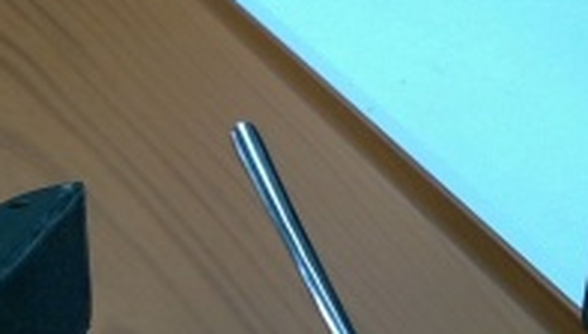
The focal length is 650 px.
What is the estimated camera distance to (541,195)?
0.790 feet

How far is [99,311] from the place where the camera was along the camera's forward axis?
0.20 meters

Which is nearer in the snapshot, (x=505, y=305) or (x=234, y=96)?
(x=505, y=305)

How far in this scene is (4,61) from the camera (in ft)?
0.93

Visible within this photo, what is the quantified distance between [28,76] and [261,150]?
0.11 metres

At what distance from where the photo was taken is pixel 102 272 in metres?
0.21

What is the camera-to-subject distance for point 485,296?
210mm

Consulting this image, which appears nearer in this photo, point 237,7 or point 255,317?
point 255,317

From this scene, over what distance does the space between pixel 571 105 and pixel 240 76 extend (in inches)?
5.46

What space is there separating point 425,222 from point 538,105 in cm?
8.3

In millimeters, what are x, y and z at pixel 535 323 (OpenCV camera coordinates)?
(75, 49, 203)

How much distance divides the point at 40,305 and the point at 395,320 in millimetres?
144

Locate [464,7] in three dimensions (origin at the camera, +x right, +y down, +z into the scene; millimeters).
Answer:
(81, -77, 314)

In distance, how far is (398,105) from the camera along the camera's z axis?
0.27m

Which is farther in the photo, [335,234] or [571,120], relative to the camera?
[571,120]

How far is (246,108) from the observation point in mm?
264

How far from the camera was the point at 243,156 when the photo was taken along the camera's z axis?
9.53 inches

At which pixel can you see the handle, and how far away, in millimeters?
[314,266], 212 millimeters
